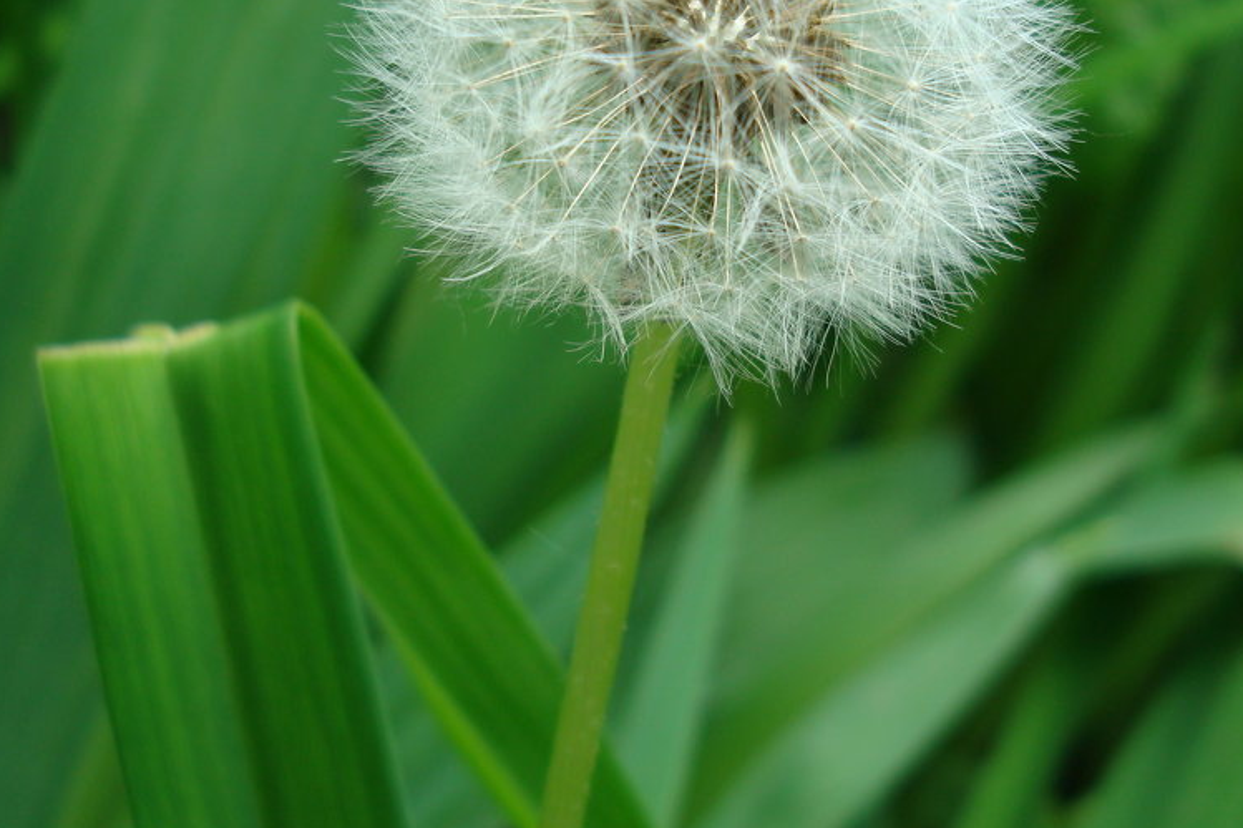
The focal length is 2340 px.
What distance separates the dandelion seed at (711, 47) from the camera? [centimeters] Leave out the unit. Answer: 14.0
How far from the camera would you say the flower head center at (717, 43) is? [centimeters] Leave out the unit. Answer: 14.1
